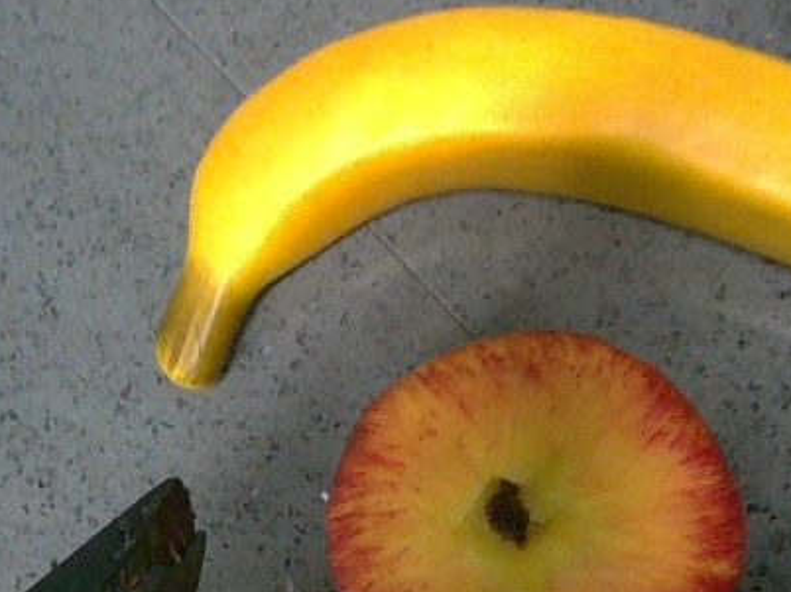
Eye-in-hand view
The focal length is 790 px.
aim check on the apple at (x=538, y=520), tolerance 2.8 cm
yes
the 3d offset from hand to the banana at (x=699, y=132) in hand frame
right by 4.4 cm, then up by 2.5 cm, then forward by 7.6 cm
